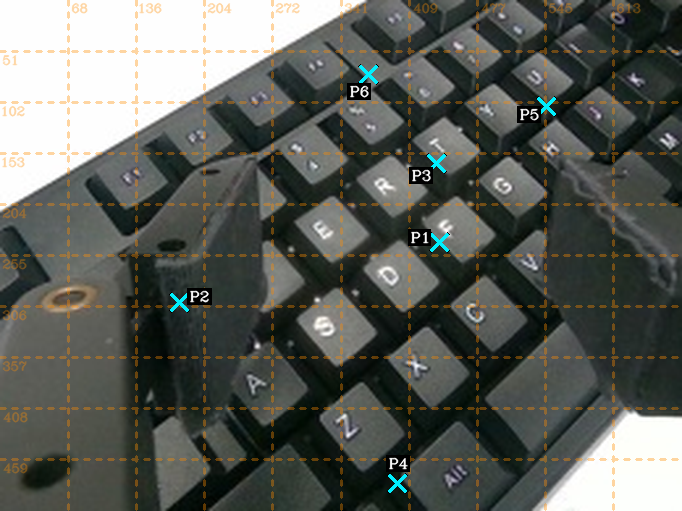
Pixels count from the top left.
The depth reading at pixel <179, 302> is 7.5 centimetres.
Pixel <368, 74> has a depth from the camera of 15.7 centimetres.
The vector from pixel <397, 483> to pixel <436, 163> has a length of 7.5 centimetres.
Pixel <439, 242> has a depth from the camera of 13.3 centimetres.
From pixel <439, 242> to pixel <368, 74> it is 5.5 centimetres.
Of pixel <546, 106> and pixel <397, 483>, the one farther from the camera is pixel <546, 106>.
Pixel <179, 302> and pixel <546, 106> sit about 11.8 centimetres from each other.
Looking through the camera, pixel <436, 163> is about 14.1 centimetres away.
